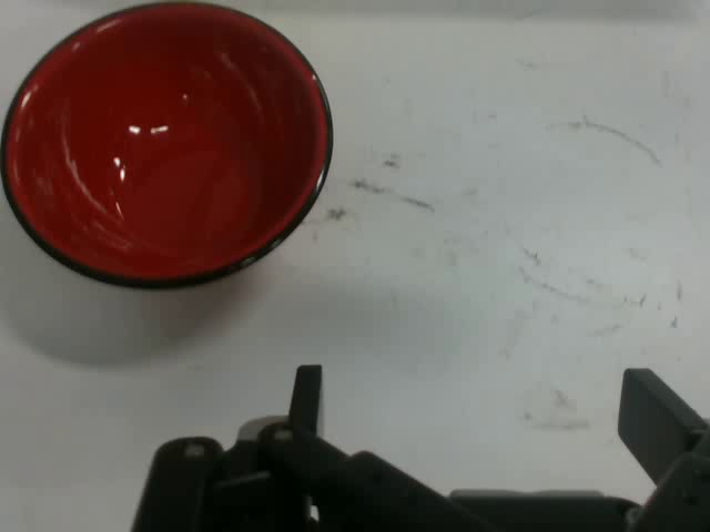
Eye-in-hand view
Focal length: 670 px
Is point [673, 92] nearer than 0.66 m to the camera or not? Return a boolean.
True
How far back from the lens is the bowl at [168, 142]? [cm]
37.8 cm
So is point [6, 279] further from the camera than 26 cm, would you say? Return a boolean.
True
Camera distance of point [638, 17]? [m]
0.422 m
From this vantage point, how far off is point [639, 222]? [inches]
14.8 in
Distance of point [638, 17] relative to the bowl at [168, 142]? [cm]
29.7 cm
